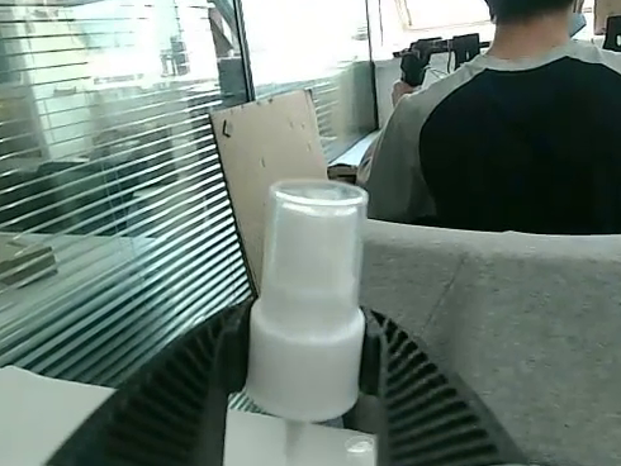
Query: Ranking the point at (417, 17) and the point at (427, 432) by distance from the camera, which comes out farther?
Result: The point at (417, 17)
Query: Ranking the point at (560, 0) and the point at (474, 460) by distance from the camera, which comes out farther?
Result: The point at (560, 0)
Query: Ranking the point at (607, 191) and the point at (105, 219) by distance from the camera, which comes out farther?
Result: The point at (105, 219)
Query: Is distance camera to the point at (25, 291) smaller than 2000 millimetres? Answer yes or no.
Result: Yes
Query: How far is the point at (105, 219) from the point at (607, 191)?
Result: 850 millimetres
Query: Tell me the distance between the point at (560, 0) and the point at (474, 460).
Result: 836 millimetres
